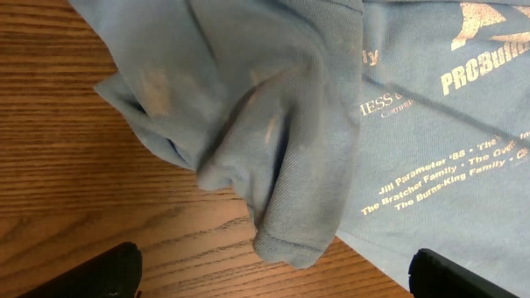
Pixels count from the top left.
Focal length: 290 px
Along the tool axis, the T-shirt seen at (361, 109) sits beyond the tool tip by 7.7 cm.
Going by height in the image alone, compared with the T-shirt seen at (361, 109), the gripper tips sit lower.
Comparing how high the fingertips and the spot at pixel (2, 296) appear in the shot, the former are higher.
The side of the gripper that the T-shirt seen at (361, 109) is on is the right.
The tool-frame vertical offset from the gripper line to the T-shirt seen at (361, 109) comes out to 2.9 cm up.
